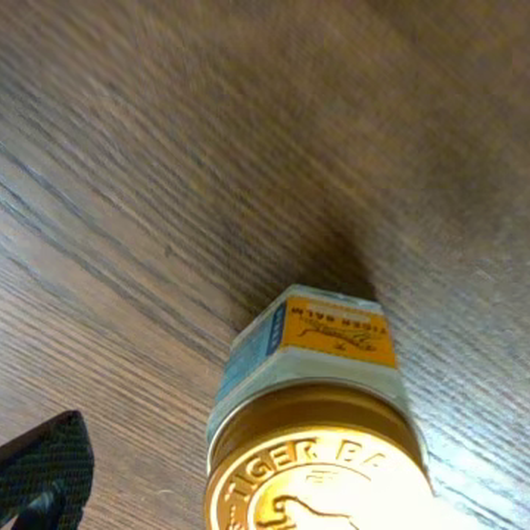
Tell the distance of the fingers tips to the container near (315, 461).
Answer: approx. 2.0 centimeters
